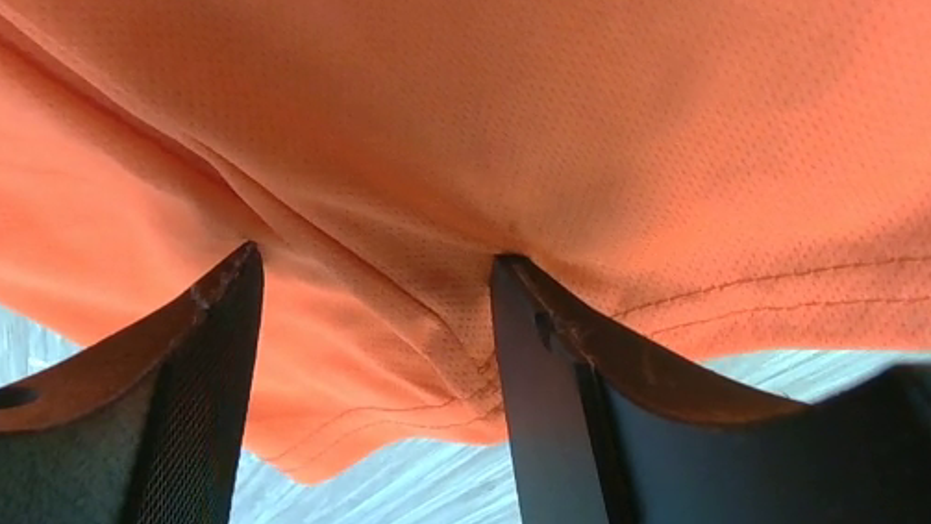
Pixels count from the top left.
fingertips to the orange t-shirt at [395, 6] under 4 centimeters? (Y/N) N
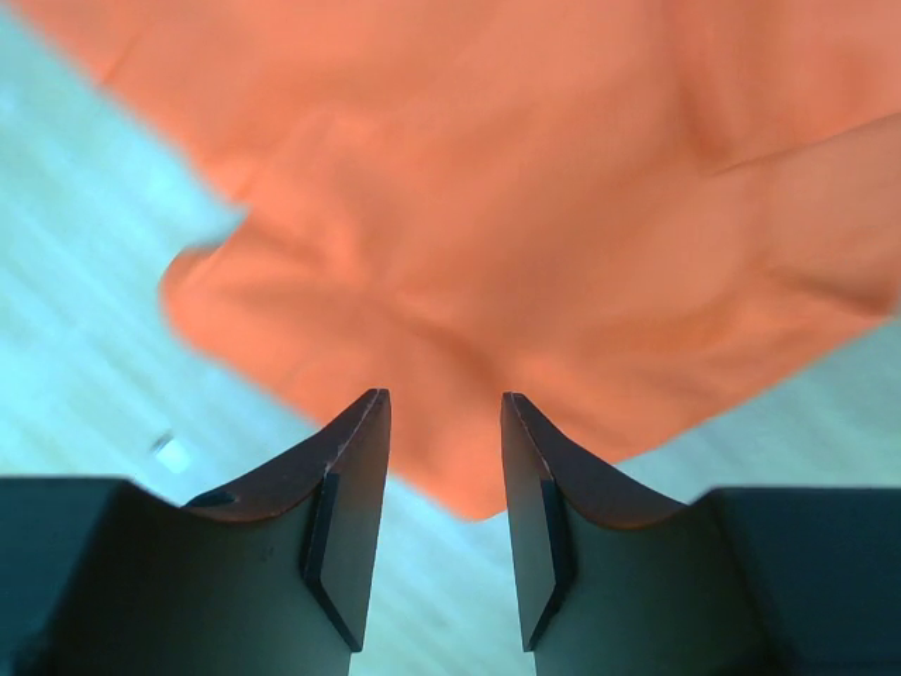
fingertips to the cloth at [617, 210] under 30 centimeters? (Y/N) Y
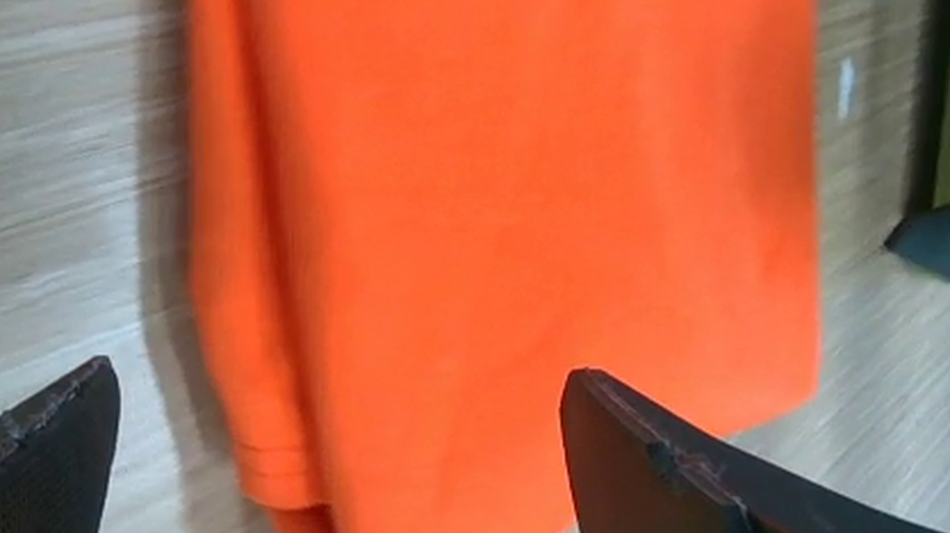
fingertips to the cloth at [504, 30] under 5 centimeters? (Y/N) N
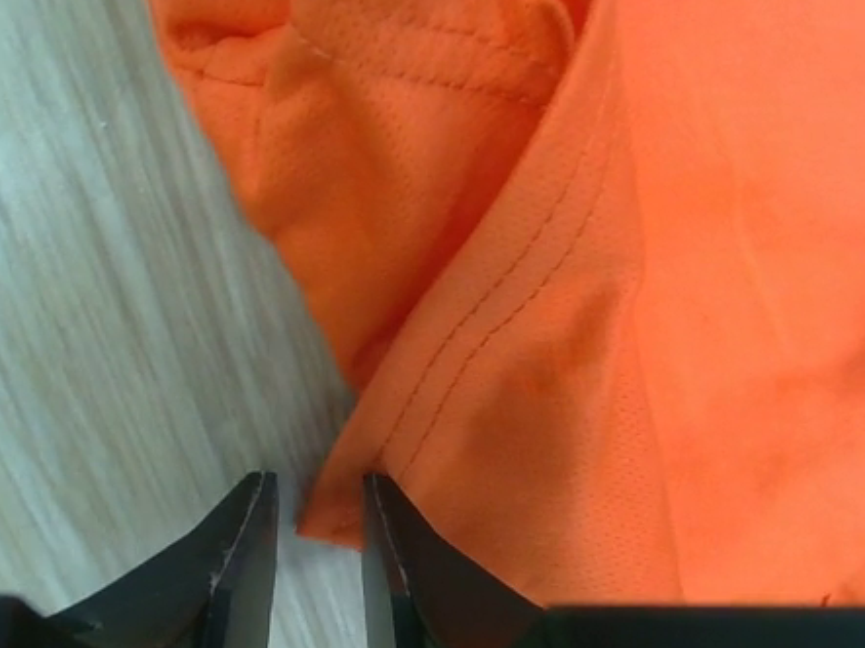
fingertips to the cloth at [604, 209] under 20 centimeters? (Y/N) Y
